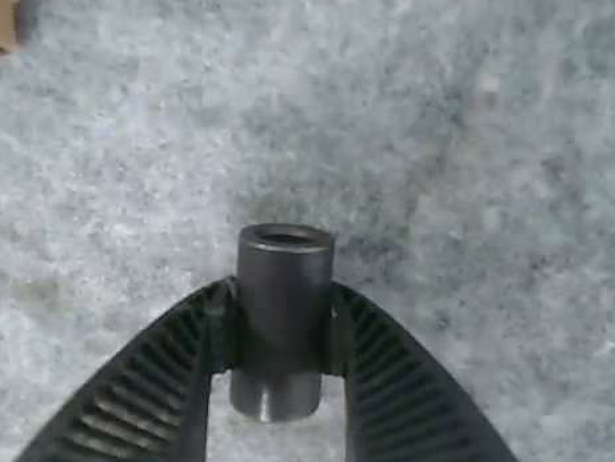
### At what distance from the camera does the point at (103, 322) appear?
Close to 137 mm.

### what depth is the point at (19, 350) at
Approximately 139 mm.

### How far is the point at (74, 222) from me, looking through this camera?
I'd estimate 132 mm.

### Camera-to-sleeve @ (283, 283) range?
About 112 mm.

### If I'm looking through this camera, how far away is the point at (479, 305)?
Looks like 133 mm.

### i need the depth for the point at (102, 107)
126 mm from the camera.

